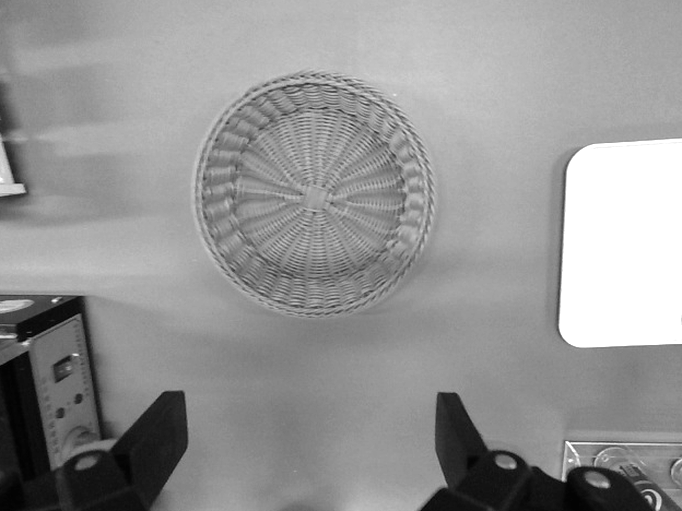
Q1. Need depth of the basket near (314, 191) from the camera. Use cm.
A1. 54.2

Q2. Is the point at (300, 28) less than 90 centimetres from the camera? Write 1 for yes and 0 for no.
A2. 1

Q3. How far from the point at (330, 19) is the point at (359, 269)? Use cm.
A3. 30.7

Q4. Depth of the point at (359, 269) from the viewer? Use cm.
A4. 55.3

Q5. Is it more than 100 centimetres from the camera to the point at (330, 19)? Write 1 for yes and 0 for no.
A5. 0

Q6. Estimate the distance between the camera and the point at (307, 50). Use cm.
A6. 52.0

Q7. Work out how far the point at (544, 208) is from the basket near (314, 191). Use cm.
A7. 29.5

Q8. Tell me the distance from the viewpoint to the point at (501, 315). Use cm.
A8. 56.9

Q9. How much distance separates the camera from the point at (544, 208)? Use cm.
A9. 53.8

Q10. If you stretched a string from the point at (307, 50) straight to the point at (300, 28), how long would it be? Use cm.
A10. 2.6

